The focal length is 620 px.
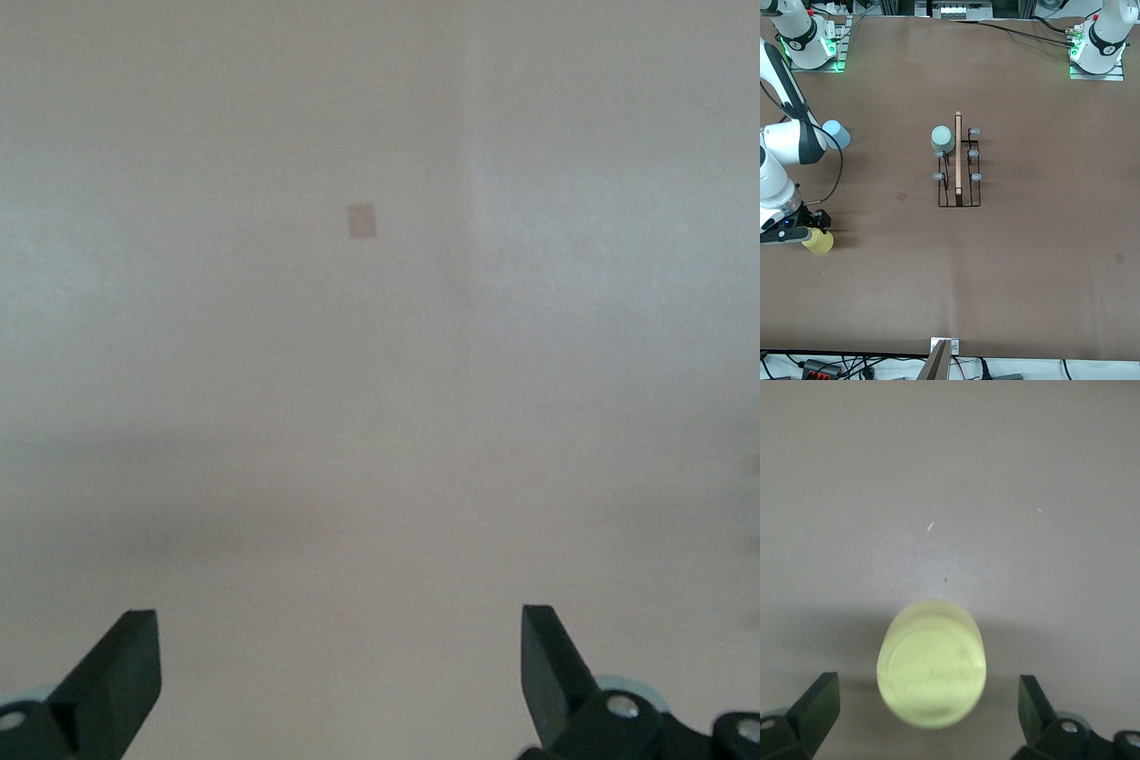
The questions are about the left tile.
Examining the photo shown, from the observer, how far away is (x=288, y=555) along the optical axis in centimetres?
56.2

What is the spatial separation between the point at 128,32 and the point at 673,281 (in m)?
0.520

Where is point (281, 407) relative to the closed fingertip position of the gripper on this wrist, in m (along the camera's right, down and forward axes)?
(-0.079, -0.039, 0.387)

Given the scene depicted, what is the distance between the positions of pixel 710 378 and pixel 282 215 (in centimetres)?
41.1

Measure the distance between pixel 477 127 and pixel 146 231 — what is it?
0.990 ft

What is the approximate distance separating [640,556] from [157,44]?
2.056 feet

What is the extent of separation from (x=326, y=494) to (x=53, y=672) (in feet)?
1.012

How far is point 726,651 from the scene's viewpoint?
579 mm

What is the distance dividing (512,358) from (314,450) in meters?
0.196

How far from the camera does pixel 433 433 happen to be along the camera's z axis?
0.556 meters

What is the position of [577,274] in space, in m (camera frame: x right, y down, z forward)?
(0.175, -0.094, 0.546)

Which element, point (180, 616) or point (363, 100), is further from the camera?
point (180, 616)

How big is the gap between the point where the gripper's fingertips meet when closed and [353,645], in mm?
448

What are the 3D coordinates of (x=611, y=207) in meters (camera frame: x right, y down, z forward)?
(0.205, -0.153, 0.541)

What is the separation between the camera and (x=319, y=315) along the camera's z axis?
544 mm

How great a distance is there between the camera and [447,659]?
57.4 cm

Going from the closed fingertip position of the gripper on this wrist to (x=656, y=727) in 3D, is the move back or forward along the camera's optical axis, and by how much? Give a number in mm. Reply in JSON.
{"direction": "back", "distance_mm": 65}

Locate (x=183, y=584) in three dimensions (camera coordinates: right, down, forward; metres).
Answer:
(-0.181, 0.189, 0.563)

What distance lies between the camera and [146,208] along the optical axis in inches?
20.97

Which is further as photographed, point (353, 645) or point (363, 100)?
point (353, 645)

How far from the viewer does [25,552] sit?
0.557 metres

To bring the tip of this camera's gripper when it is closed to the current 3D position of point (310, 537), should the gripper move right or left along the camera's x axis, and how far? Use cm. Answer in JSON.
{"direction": "left", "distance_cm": 5.3}

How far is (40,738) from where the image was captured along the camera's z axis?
98mm

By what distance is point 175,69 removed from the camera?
52.3 cm
